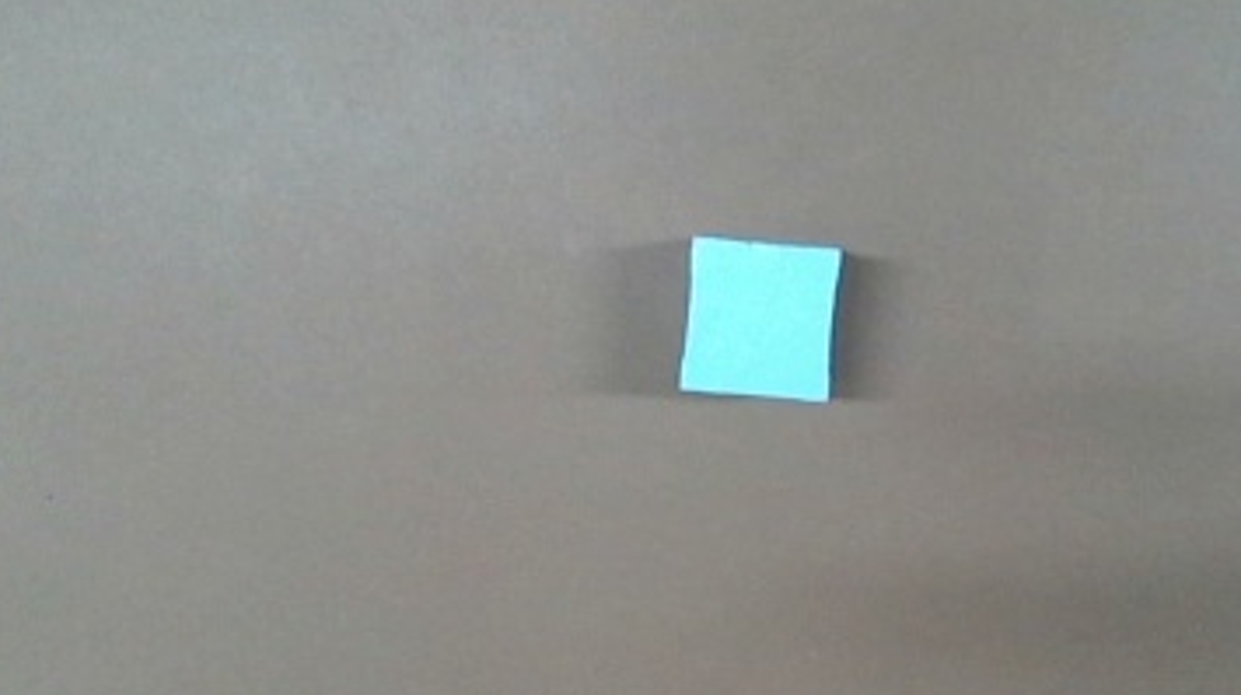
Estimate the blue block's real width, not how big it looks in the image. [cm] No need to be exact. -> Something like 6 centimetres.
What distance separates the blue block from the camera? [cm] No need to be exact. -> Close to 54 centimetres.
